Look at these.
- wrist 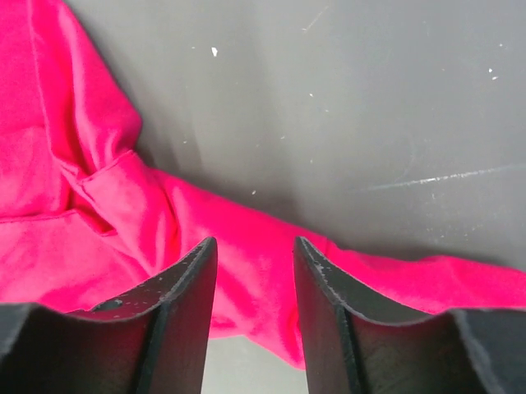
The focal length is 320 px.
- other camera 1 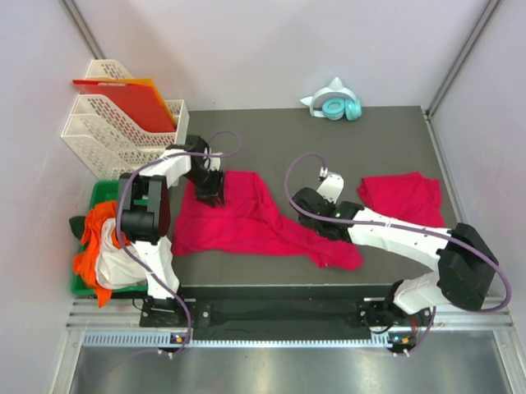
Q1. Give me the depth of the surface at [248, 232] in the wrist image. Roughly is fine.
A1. Looks like 212 mm.

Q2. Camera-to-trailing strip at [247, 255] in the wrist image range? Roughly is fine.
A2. Close to 202 mm.

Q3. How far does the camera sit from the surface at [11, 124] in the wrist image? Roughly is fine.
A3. Roughly 284 mm.

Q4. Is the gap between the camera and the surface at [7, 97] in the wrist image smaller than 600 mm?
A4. Yes.

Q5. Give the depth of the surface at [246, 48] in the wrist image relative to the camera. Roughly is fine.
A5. Estimated at 228 mm.

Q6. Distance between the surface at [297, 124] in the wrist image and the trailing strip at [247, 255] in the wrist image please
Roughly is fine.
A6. My estimate is 97 mm.

